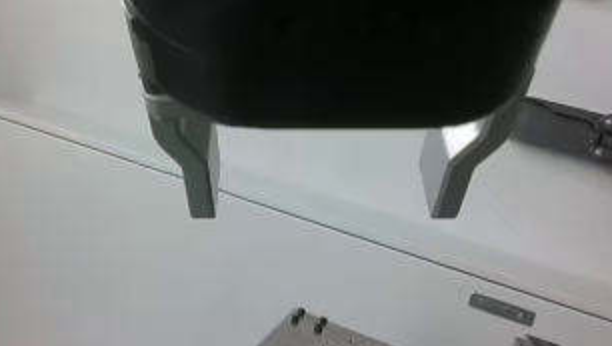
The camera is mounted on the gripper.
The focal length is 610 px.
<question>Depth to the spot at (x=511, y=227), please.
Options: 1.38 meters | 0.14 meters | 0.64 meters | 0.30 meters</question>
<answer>1.38 meters</answer>
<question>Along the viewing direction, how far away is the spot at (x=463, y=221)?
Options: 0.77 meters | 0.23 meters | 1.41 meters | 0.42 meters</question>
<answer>1.41 meters</answer>
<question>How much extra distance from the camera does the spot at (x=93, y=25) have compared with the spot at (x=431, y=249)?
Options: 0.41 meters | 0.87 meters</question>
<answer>0.41 meters</answer>
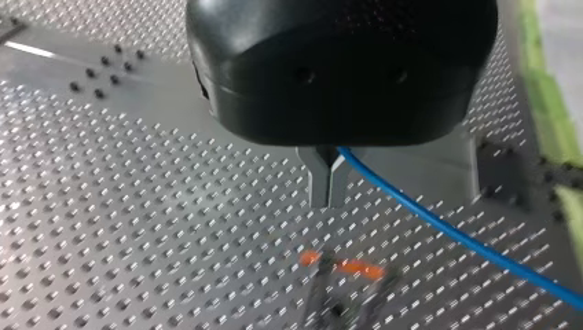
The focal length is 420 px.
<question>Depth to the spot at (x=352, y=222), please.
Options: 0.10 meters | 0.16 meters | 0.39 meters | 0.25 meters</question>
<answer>0.39 meters</answer>
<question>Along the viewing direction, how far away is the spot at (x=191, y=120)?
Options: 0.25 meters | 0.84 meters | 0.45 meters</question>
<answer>0.45 meters</answer>
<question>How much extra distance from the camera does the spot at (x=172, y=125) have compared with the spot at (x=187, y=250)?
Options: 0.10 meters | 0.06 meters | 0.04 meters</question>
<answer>0.10 meters</answer>
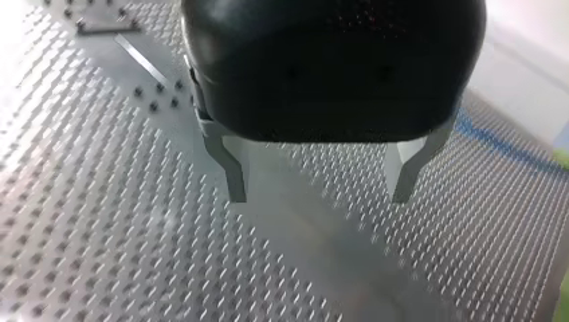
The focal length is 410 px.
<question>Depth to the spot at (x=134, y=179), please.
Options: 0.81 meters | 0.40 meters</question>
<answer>0.40 meters</answer>
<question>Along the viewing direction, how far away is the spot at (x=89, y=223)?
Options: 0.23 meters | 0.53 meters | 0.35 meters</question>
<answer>0.35 meters</answer>
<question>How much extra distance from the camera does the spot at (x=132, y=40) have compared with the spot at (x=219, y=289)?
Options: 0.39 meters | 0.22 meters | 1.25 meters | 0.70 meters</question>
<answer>0.22 meters</answer>
